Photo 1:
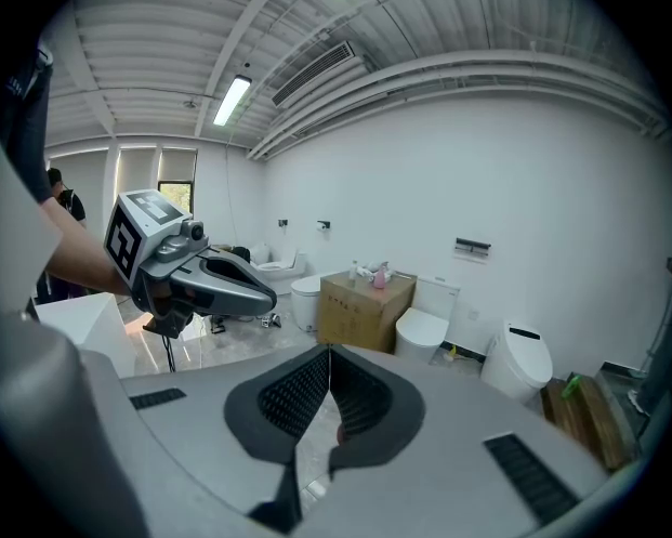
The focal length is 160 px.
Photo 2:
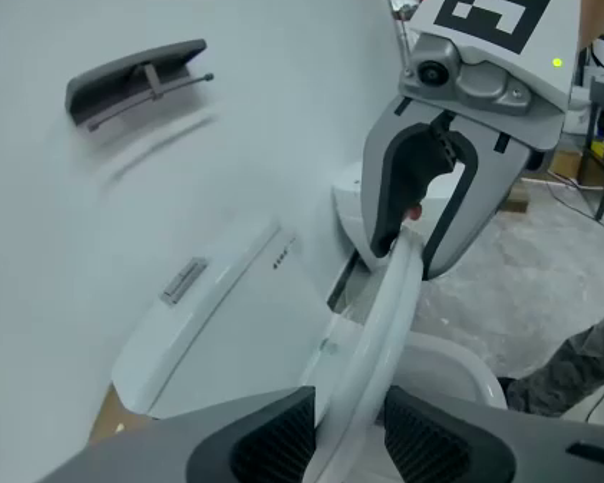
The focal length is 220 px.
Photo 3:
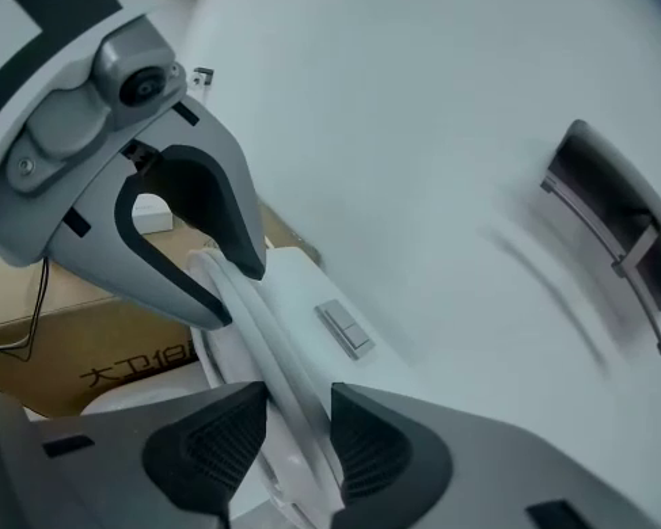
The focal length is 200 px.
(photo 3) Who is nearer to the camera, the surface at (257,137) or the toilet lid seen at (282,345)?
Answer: the toilet lid seen at (282,345)
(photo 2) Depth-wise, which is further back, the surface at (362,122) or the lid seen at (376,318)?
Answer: the surface at (362,122)
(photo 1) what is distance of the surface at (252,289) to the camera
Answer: 0.15 metres
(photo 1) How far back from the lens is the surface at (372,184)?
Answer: 1.80 metres
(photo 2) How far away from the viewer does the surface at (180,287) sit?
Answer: 0.32 metres
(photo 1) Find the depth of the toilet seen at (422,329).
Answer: 1.13 metres
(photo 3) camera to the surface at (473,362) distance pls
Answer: 0.32 metres
